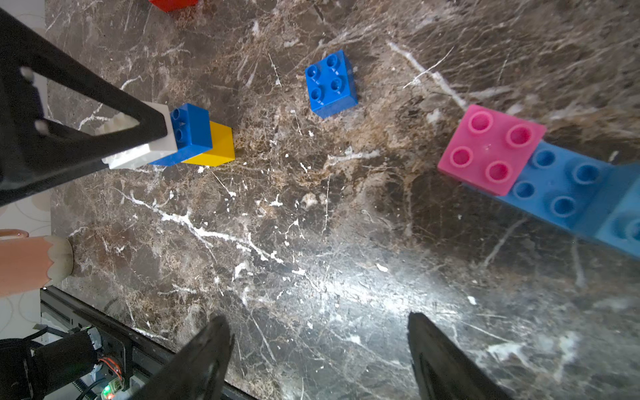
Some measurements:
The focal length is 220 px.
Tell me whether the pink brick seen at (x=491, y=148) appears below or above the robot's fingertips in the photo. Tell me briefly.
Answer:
The pink brick seen at (x=491, y=148) appears above the robot's fingertips in the photo.
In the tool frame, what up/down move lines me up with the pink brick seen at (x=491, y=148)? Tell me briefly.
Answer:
It's 6.1 centimetres up in the gripper's frame.
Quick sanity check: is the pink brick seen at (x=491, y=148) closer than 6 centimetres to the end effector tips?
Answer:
no
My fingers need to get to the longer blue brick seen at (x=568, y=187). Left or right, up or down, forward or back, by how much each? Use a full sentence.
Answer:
Using the gripper's own axes, the move from the fingertips to the longer blue brick seen at (x=568, y=187) is 11.8 centimetres to the right, 4.5 centimetres up and 3.6 centimetres forward.
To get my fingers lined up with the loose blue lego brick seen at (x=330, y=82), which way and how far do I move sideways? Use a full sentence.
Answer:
Measured left/right from the fingertips, the loose blue lego brick seen at (x=330, y=82) sits 0.7 centimetres to the right.
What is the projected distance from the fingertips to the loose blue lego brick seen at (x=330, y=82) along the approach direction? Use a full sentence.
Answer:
Projected onto the approach axis, the distance from the fingertips to the loose blue lego brick seen at (x=330, y=82) comes to 11.2 centimetres.
